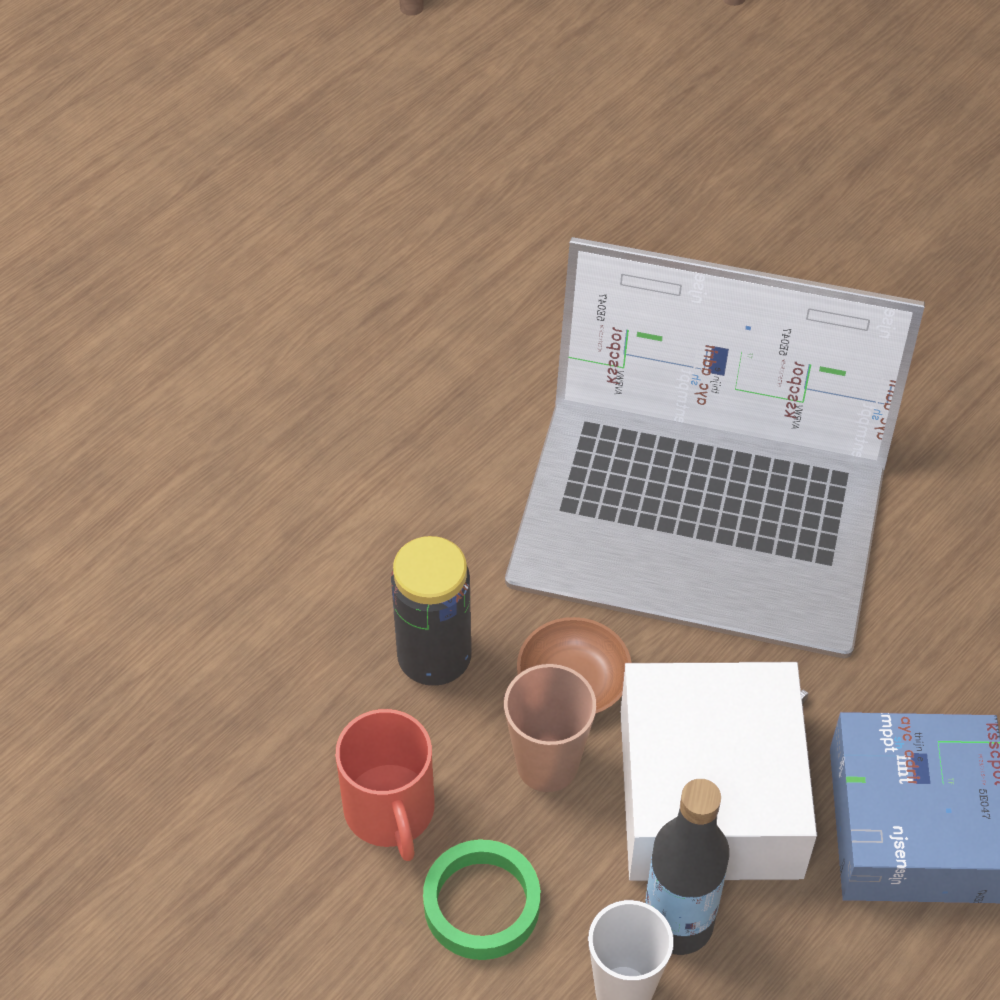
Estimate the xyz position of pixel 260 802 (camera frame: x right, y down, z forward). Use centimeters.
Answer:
(-21.0, 26.5, 174.4)

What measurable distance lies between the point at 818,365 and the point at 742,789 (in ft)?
1.436

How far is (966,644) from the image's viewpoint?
6.032ft

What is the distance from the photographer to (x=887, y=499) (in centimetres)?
193.3

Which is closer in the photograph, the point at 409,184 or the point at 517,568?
the point at 517,568

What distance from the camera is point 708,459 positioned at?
6.384ft

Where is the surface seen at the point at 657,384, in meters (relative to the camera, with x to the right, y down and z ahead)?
(0.153, -0.112, 1.936)

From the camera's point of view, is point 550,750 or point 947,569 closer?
point 550,750

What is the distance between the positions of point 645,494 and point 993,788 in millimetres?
443

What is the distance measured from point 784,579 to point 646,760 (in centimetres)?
28.0

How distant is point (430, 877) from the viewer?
1.678 meters

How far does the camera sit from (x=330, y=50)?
2299 millimetres

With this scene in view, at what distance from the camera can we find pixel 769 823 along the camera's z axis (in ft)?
5.377

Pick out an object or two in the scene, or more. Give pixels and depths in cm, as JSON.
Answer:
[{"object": "box", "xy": [917, 806], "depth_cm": 166.8}, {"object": "jar", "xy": [432, 610], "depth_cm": 170.2}]

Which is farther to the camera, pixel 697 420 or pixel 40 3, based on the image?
pixel 40 3

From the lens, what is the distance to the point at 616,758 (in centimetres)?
177.0

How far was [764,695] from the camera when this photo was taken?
1.709 m

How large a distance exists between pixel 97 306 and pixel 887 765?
943 millimetres
